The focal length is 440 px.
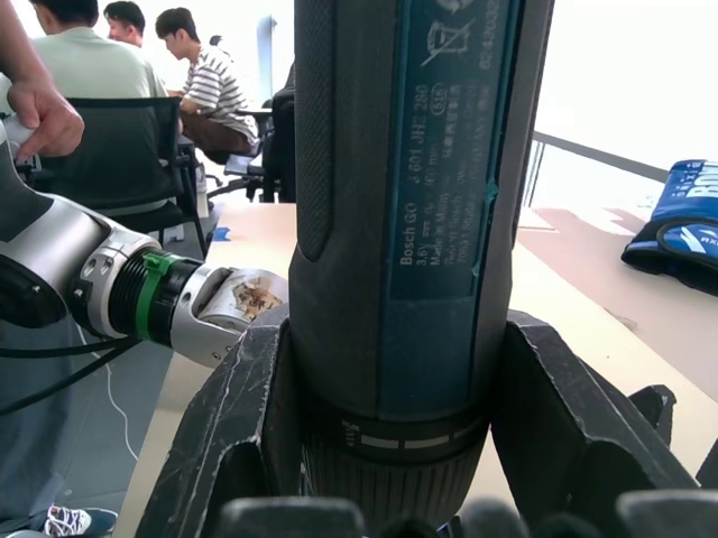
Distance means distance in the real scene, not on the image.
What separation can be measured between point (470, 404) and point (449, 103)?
0.048 m

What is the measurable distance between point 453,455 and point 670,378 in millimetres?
336

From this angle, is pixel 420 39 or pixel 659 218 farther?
pixel 659 218

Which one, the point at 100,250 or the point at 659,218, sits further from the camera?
the point at 659,218

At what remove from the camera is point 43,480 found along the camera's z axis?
0.799m

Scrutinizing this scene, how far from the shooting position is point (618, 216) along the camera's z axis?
71.1 cm

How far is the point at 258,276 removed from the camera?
26.5 centimetres

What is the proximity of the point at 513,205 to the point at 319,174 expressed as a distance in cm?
2.8

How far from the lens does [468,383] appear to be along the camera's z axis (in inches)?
2.82

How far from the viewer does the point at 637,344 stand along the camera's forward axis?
370 millimetres

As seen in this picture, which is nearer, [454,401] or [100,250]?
[454,401]

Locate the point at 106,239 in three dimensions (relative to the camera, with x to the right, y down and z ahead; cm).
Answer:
(-15.7, -1.6, 26.8)

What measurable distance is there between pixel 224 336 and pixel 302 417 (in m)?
0.177

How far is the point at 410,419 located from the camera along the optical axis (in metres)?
0.071

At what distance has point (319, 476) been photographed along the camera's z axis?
0.086 m

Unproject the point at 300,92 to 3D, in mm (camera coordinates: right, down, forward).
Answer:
(-9, -24, 62)

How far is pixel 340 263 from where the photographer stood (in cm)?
6.4

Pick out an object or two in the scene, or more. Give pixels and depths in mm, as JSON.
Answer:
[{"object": "barrel", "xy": [404, 224], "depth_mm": 60}]
